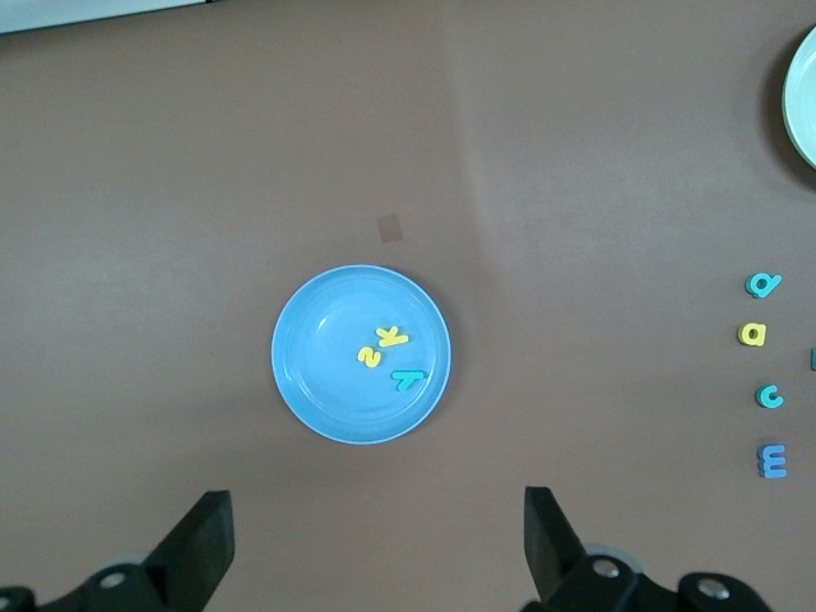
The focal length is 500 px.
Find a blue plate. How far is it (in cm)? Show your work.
Location: (361, 392)
Endpoints: (361, 265), (361, 444)
Span in the image = 444 − 265 = 179 px
Actual span ≈ 19.8 cm
Depth = focal length × actual span ÷ span in the image = 500 × 19.8 ÷ 179 = 55.3 cm
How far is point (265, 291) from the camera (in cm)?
56.9
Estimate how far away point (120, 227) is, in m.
0.573
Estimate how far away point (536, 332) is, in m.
0.555
